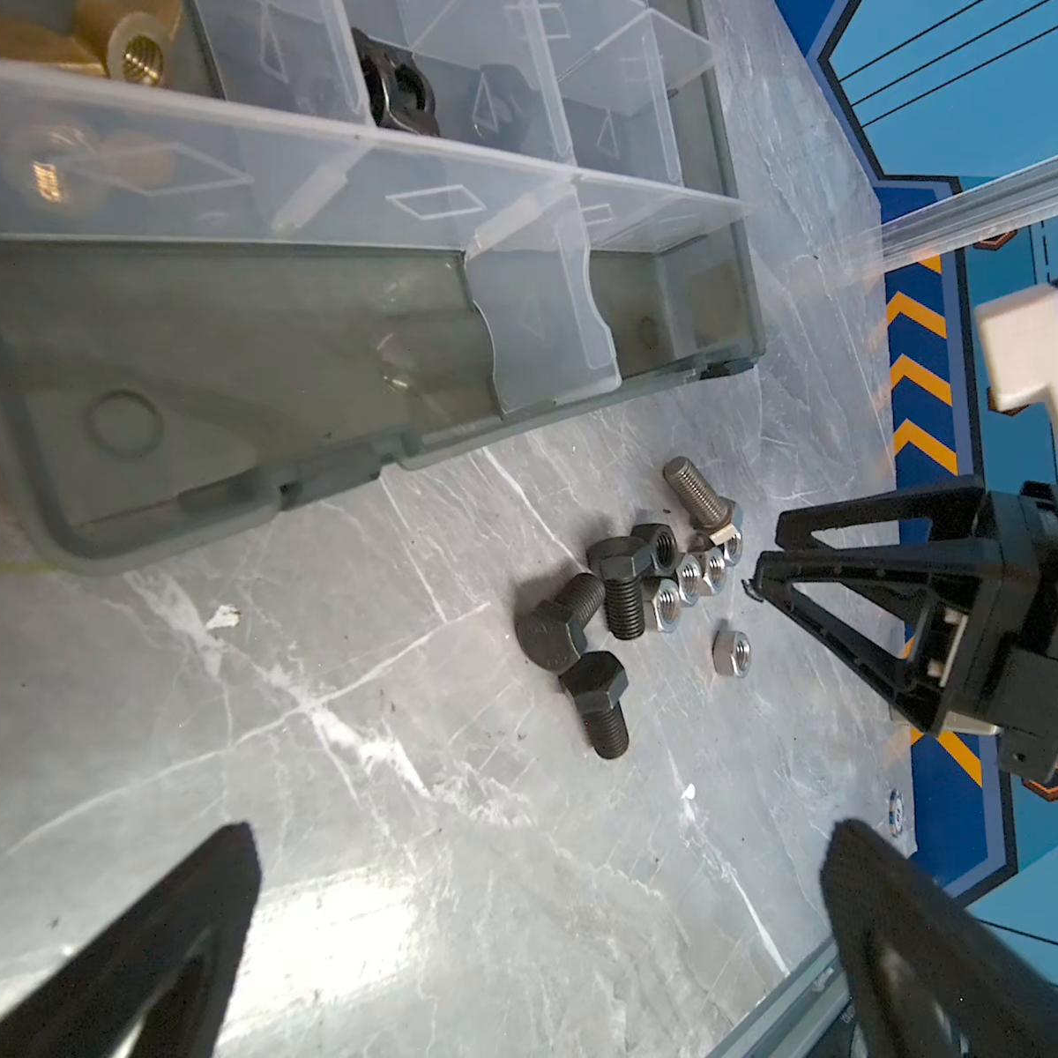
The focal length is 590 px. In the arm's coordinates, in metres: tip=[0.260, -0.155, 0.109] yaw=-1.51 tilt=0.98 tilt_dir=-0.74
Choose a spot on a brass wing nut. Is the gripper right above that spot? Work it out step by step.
Brass wing nut: at (121, 38)
Going straight down, the gripper lands at: (271, 760)
Error right in the image ≈ -0.052 m
Error up in the image ≈ 0.152 m
Image right, in the arm's axes = (cos(yaw), sin(yaw)) = (cos(-1.51), sin(-1.51)) = (0.061, -0.998)
Image up, in the arm's axes = (-sin(yaw), cos(yaw)) = (0.998, 0.061)
Move = error right * image right + error up * image up = -0.052 * (0.061, -0.998) + 0.152 * (0.998, 0.061) = (0.149, 0.061) m
Goal = tip + move = (0.260, -0.155) + (0.149, 0.061) = (0.409, -0.094) m
Length of the move = sqrt(0.149^2 + 0.061^2) = 0.161 m
Lined up (within 0.02 m)? 0.161 >= 0.02, so no
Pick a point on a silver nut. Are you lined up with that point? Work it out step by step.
Silver nut: at (733, 651)
Going straight down, the gripper lands at: (271, 760)
Error right in the image ≈ 0.252 m
Error up in the image ≈ 0.016 m
Image right, in the arm's axes = (cos(yaw), sin(yaw)) = (cos(-1.51), sin(-1.51)) = (0.061, -0.998)
Image up, in the arm's axes = (-sin(yaw), cos(yaw)) = (0.998, 0.061)
Move = error right * image right + error up * image up = 0.252 * (0.061, -0.998) + 0.016 * (0.998, 0.061) = (0.031, -0.251) m
Goal = tip + move = (0.260, -0.155) + (0.031, -0.251) = (0.291, -0.406) m
Length of the move = sqrt(0.031^2 + (-0.251)^2) = 0.253 m
Lined up (within 0.02 m)? 0.253 >= 0.02, so no
